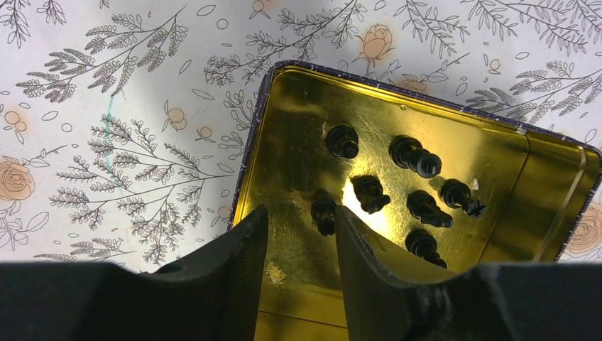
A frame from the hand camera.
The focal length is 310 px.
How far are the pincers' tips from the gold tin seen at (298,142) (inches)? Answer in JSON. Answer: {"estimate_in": 2.2}
